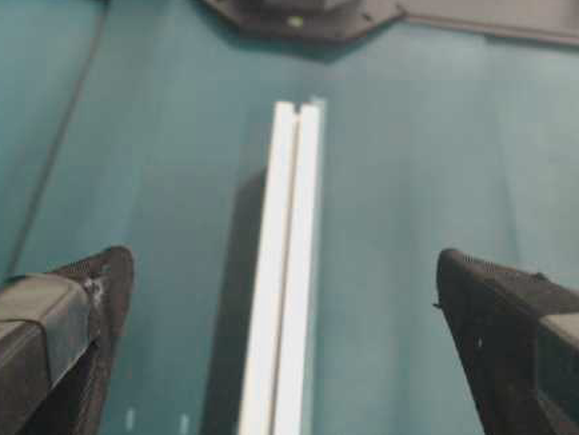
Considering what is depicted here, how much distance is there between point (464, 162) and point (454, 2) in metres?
0.263

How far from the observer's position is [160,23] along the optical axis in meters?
0.792

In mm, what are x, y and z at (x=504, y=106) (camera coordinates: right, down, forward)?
(197, -102, 773)

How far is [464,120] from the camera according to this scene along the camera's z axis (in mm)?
749

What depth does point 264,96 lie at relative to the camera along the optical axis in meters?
0.739

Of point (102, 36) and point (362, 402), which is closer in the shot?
point (362, 402)

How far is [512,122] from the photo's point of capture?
0.758 m

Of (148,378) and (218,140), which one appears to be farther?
(218,140)

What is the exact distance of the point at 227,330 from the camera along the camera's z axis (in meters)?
0.563

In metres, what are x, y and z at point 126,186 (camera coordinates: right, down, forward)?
(-0.123, -0.024, 0.643)

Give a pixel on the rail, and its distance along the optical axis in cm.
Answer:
(280, 350), 51.7 cm

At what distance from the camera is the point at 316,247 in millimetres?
624

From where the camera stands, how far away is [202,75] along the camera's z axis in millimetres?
747

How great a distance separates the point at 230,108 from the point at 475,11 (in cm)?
32.3

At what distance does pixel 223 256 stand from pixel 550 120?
0.346 m

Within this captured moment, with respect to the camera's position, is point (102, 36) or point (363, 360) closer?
point (363, 360)

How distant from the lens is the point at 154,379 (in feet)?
1.740

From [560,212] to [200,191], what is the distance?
0.290 m
